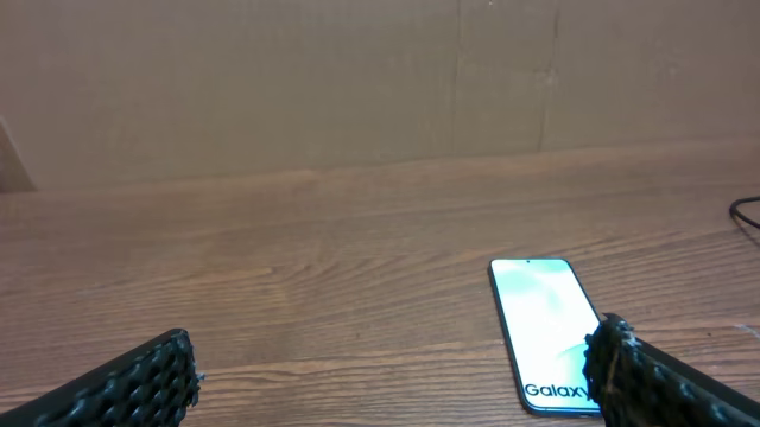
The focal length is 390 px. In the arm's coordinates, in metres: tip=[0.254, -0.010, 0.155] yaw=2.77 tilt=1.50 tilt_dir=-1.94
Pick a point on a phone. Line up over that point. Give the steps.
Phone: at (548, 313)
Going straight down, the gripper lands: below the image
Gap right in the image ≈ 0.131 m
Gap up in the image ≈ 0.164 m
Image right, in the arm's axes = (cos(yaw), sin(yaw)) = (cos(2.77), sin(2.77)) = (-0.932, 0.363)
Image up, in the arm's axes = (-sin(yaw), cos(yaw)) = (-0.363, -0.932)
Move = gap right × image right + gap up × image up = 0.131 × (-0.932, 0.363) + 0.164 × (-0.363, -0.932) = (-0.182, -0.105) m
New position = tip + move = (0.254, -0.010) + (-0.182, -0.105) = (0.072, -0.115) m
Length of the move = √((-0.182)² + (-0.105)²) = 0.210 m
Lined up already (within 0.02 m)? 0.210 ≥ 0.02, so no
